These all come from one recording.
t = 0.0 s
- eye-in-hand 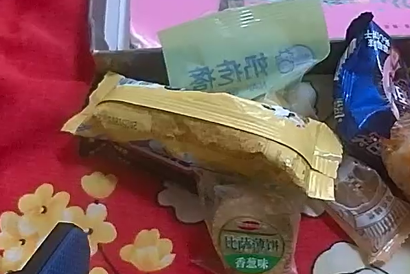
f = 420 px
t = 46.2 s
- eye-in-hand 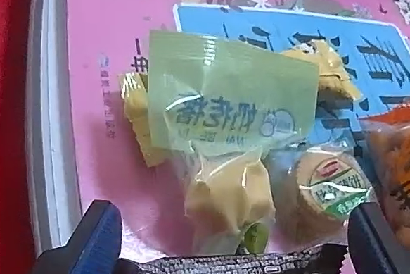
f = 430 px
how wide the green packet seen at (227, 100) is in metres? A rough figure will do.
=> About 0.04 meters, judging by the image.
